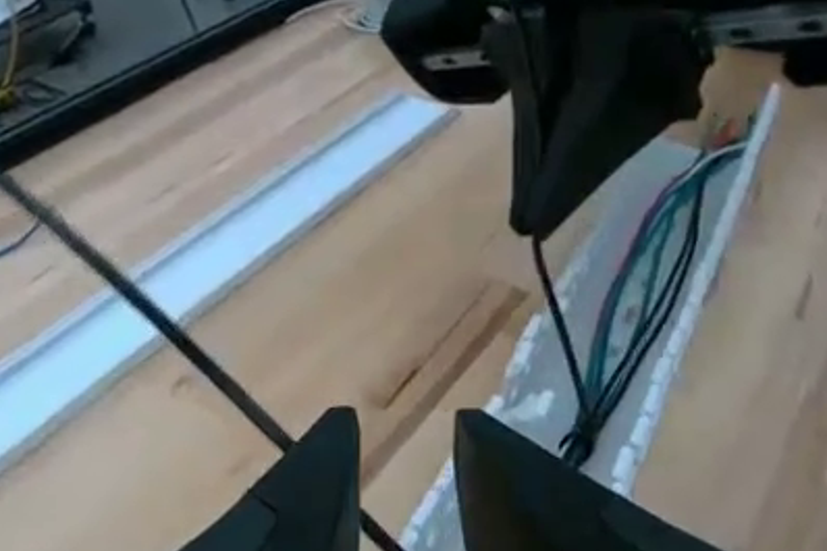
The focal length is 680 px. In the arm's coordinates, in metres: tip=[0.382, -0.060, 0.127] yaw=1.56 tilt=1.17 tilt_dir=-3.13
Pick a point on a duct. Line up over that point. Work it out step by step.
Duct: at (530, 389)
Spot straight below the gripper: below the picture
Error right in the picture: about 0.060 m
Error up in the picture: about 0.123 m
Picture right, in the arm's axes = (cos(yaw), sin(yaw)) = (cos(1.56), sin(1.56)) = (0.011, 1.000)
Picture up, in the arm's axes = (-sin(yaw), cos(yaw)) = (-1.000, 0.011)
Move = error right * picture right + error up * picture up = 0.060 * (0.011, 1.000) + 0.123 * (-1.000, 0.011) = (-0.122, 0.061) m
Goal = tip + move = (0.382, -0.060) + (-0.122, 0.061) = (0.260, 0.001) m
Length of the move = sqrt((-0.122)^2 + 0.061^2) = 0.136 m
Already lined up (within 0.02 m)? 0.136 >= 0.02, so no
